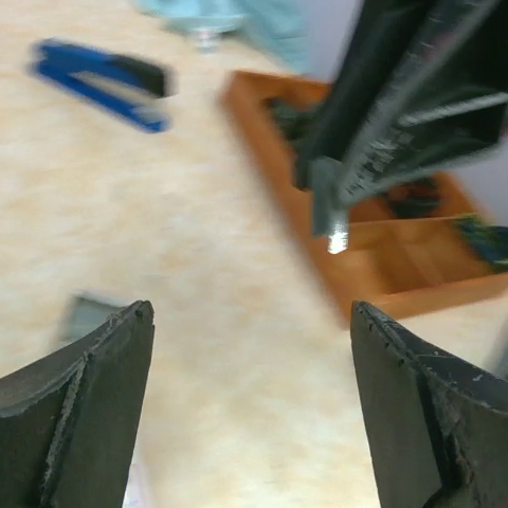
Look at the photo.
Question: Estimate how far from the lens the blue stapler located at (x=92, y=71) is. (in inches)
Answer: 18.6 in

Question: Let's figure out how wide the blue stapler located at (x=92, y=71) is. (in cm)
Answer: 5.6 cm

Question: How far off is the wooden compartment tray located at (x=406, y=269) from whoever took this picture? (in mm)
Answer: 467 mm

